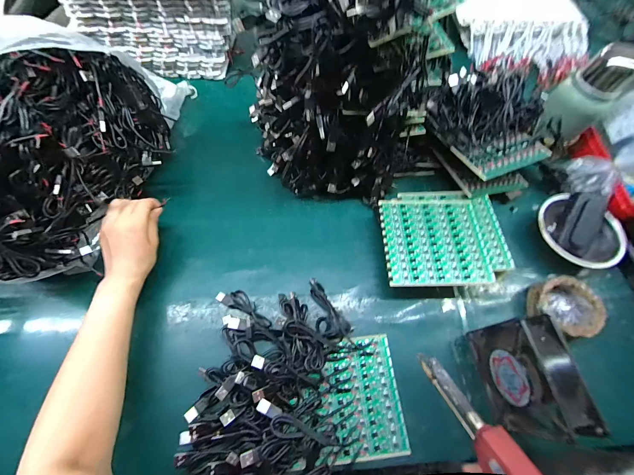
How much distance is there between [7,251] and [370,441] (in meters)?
0.50

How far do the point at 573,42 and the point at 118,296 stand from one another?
1053mm

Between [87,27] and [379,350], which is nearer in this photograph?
[379,350]

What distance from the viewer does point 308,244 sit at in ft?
1.60

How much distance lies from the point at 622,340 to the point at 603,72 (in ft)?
1.38

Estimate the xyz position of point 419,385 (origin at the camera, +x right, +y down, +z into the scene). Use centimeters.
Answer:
(14.0, 20.4, 39.5)

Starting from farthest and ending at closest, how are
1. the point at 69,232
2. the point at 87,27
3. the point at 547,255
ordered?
the point at 87,27 > the point at 547,255 > the point at 69,232

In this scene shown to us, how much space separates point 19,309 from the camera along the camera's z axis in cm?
43.8

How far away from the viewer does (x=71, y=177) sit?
1.255 ft

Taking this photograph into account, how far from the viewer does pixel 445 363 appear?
1.328 feet

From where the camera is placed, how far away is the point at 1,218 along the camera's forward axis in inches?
13.61

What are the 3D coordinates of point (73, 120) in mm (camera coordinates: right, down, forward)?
(-340, -164, 402)

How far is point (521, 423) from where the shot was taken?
0.35 m

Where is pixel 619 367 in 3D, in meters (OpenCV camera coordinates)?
(0.472, 0.203, 0.449)

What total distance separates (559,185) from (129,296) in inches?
28.93

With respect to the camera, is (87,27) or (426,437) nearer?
(426,437)

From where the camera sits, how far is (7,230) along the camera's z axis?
1.136 ft

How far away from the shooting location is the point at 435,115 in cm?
48.8

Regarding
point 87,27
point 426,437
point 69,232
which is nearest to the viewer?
point 426,437

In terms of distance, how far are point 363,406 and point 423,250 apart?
0.23m

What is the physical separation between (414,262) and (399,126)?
0.21m

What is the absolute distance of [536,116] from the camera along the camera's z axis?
483 mm

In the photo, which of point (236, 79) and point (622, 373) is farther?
point (236, 79)
